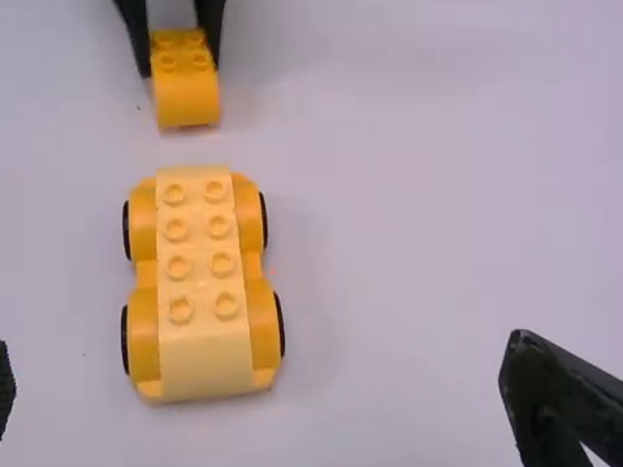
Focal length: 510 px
nearest fingertip candidate the yellow car at (x=202, y=329) vs the yellow block at (x=185, y=78) = The yellow car
